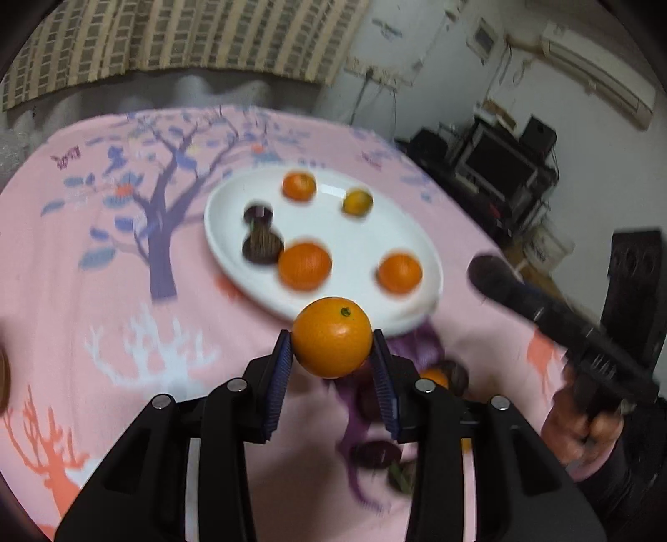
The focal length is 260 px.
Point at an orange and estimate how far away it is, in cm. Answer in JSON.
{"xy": [332, 337], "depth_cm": 10.1}
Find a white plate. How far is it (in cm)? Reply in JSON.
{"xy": [367, 246], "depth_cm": 29.8}
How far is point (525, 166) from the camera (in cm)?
100.6
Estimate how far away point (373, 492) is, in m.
0.126
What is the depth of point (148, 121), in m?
0.345
